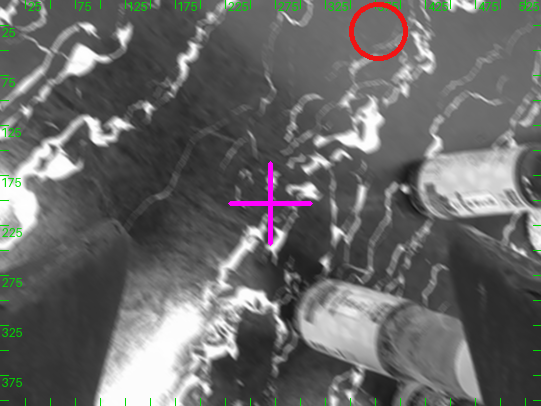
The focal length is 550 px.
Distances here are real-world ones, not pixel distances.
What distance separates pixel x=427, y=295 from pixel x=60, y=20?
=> 29.6 cm.
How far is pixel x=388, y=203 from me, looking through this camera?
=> 37.7 cm.
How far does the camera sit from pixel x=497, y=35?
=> 41.9 cm.
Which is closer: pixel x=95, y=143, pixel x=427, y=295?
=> Pixel x=95, y=143.
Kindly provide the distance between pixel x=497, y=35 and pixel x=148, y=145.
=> 28.9 cm.
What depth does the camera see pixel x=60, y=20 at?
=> 30.8 cm.
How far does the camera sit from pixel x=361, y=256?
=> 36.8 cm.
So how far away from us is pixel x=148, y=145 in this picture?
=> 32.2 cm.
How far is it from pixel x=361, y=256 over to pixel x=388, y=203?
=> 4.2 cm.
